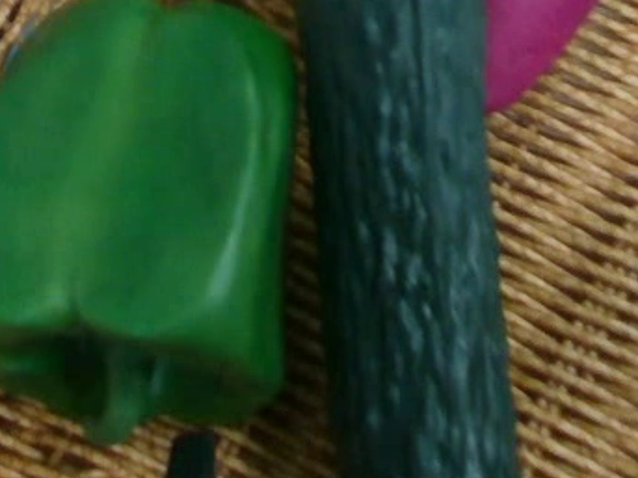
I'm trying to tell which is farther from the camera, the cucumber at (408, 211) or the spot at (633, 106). The spot at (633, 106).
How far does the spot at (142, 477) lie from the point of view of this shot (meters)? Around 0.246 m.
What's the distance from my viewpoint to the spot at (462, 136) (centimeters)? Around 19.9 cm.
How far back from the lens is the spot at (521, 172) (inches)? Around 10.1 in.
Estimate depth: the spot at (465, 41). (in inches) Around 7.9 in.
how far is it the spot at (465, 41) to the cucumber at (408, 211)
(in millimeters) Around 32 mm.
